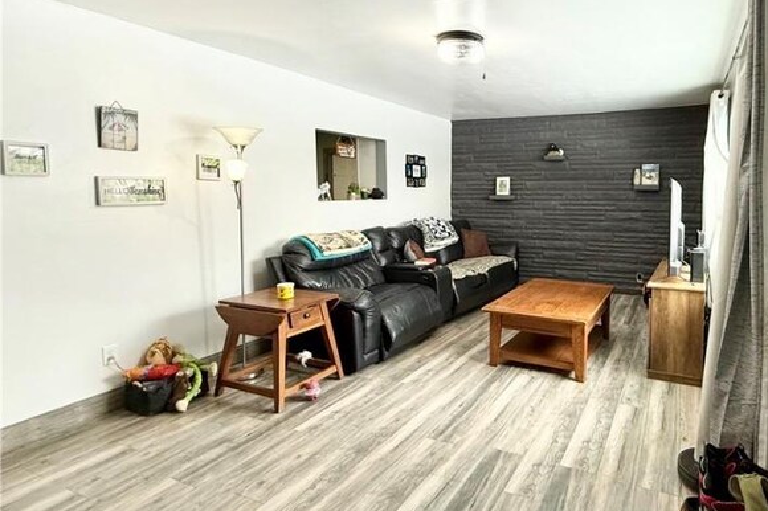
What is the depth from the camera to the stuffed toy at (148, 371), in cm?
273.0
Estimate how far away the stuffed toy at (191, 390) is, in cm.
282.0
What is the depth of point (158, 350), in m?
2.873
